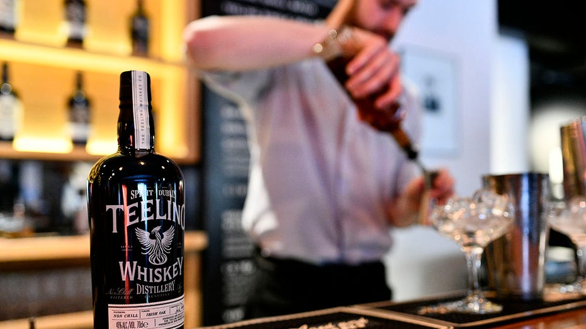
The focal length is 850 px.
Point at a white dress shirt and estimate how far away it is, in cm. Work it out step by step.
Pixel: (315, 165)
Edges: (266, 69), (364, 260)
Span in pixels = √((364 − 266)² + (260 − 69)²) = 215 px
Real span ≈ 51.4 cm
Distance = focal length × real span ÷ span in pixels = 850 × 51.4 ÷ 215 = 203.2 cm
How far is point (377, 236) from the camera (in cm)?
201.3
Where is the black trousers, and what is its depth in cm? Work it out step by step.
Pixel: (313, 286)
Edges: (252, 290), (385, 282)
Span in pixels = √((385 − 252)² + (290 − 282)²) = 133 px
Real span ≈ 30.6 cm
Distance = focal length × real span ÷ span in pixels = 850 × 30.6 ÷ 133 = 195.6 cm
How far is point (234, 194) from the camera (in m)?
2.892
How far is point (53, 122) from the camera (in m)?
2.658
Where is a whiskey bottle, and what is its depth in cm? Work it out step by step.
Pixel: (371, 109)
Edges: (330, 60), (420, 165)
Span in pixels = √((420 − 330)² + (165 − 60)²) = 138 px
Real span ≈ 26.8 cm
Distance = focal length × real span ÷ span in pixels = 850 × 26.8 ÷ 138 = 165.1 cm
